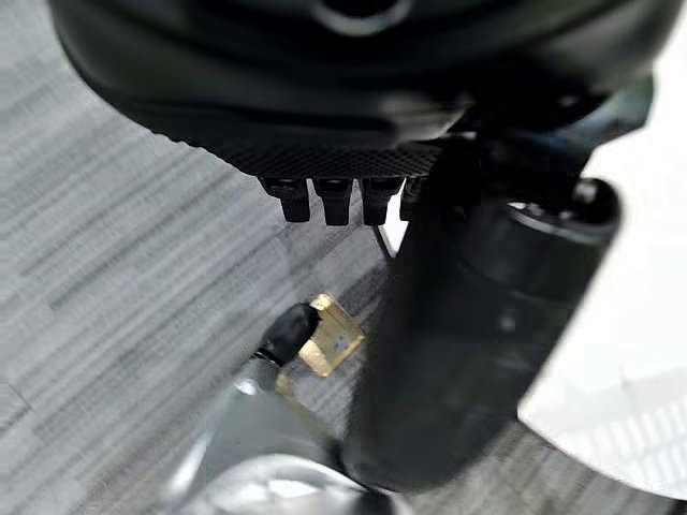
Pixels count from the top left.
**Question:** Nearer to camera: pixel (128, 129), or pixel (193, 129)?
**Answer:** pixel (193, 129)

**Question:** Work out how far pixel (452, 423) is from the camera's viewpoint. Report lengths in mm. Leave out the unit.
**Answer:** 65

**Question:** Report the depth value at pixel (359, 406). Report lengths in mm. Leave out the unit.
**Answer:** 80

**Question:** For this image, determine the depth of pixel (419, 451). Report lengths in mm. Leave out the unit.
**Answer:** 73

**Question:** Which is closer to the camera if you compare pixel (191, 136) and pixel (249, 273)?
**Answer:** pixel (191, 136)

